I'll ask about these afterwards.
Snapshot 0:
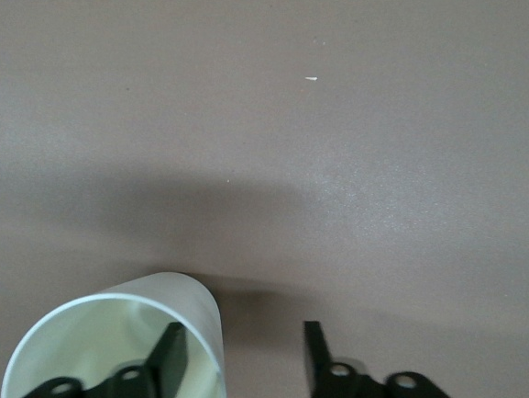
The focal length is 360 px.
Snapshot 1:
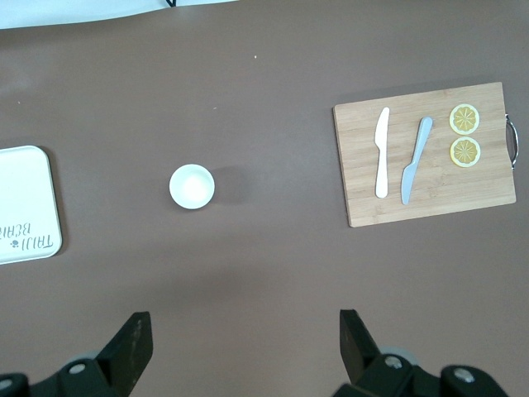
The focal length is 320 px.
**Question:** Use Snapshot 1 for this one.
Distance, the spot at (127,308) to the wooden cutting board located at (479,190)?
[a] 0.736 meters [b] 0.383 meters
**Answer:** a

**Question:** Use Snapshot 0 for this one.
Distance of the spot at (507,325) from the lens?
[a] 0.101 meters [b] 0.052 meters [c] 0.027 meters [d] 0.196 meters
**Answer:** d

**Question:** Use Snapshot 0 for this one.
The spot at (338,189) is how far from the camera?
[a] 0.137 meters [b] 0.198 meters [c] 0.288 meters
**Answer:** b

